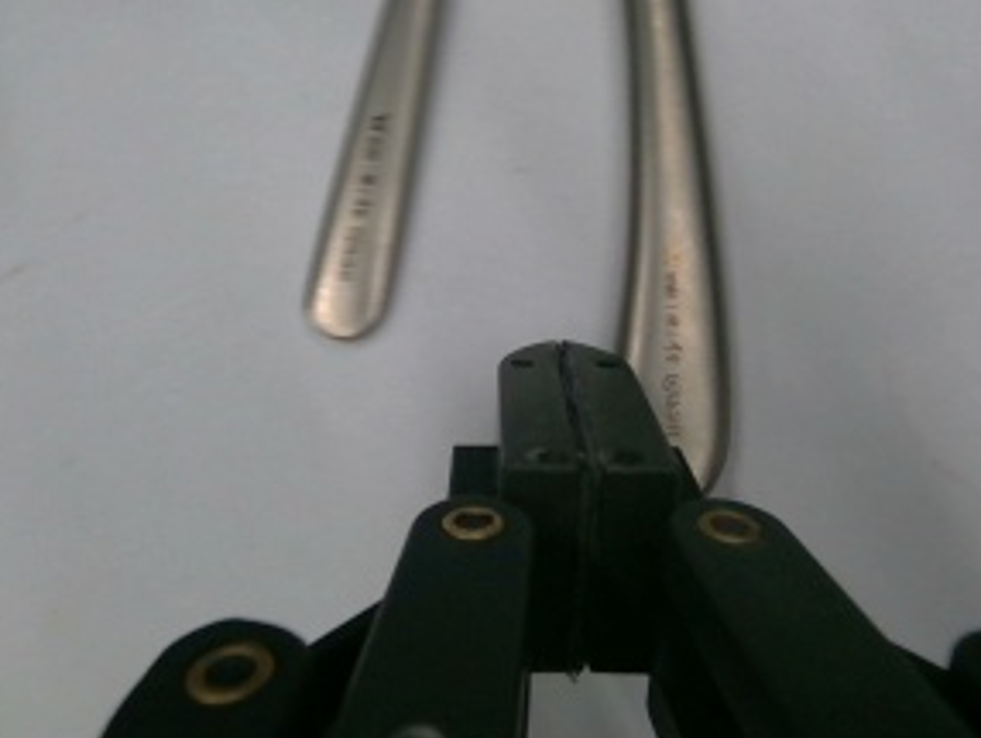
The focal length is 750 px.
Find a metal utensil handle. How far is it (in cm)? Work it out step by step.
Pixel: (355, 262)
Endpoints: (351, 128), (418, 141)
Apparent span = √((418 − 351)² + (141 − 128)²) = 68 px
Physical span ≈ 1.2 cm
Distance from the camera = focal length × physical span ÷ apparent span = 750 × 1.2 ÷ 68 = 13.2 cm
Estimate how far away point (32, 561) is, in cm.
11.3
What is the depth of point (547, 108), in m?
0.129
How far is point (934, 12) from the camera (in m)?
0.129
